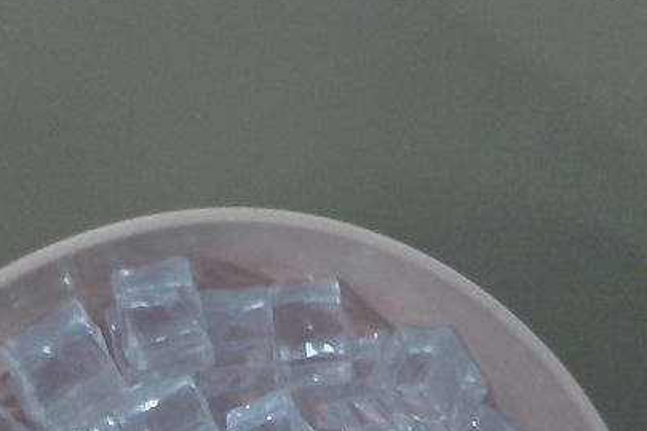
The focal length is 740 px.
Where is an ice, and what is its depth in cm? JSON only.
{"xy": [66, 379], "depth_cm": 19.4}
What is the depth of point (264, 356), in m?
0.210
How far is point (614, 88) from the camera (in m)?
0.319
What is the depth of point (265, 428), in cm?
20.2
